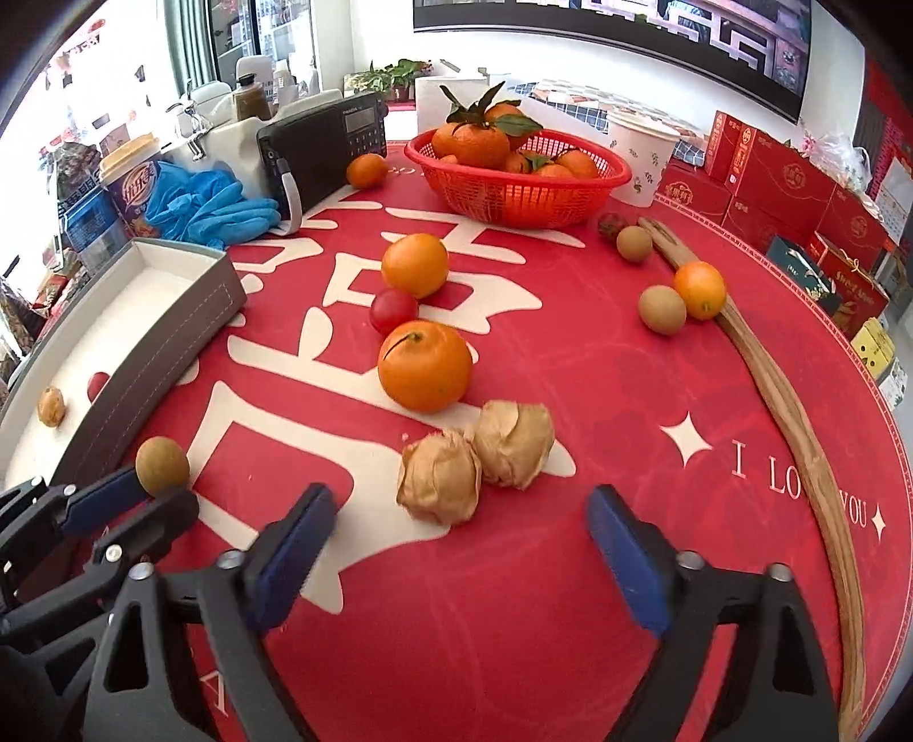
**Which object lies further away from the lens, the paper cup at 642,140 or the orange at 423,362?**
That's the paper cup.

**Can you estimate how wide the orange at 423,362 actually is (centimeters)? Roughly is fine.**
Approximately 3 centimeters.

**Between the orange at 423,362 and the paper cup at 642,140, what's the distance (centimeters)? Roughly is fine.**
Best guess: 28 centimeters.

